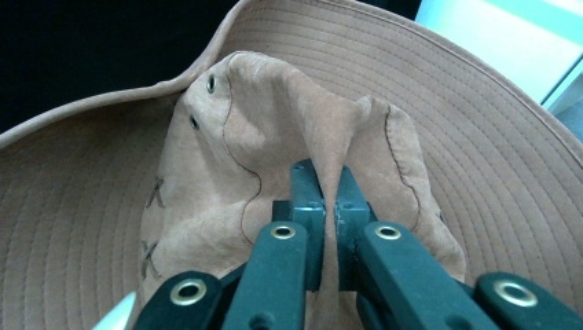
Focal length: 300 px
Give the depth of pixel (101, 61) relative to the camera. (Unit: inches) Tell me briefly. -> From where the picture was taken, pixel (101, 61) is about 44.5 in away.
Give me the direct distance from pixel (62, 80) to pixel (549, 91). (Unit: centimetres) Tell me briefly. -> The real-world distance between pixel (62, 80) and pixel (549, 91) is approximately 185.6 cm.
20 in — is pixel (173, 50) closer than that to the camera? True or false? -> False
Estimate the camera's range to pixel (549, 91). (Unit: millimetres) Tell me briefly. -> Along the camera's viewing axis, pixel (549, 91) is 1154 mm out.
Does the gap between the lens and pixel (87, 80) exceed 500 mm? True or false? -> True
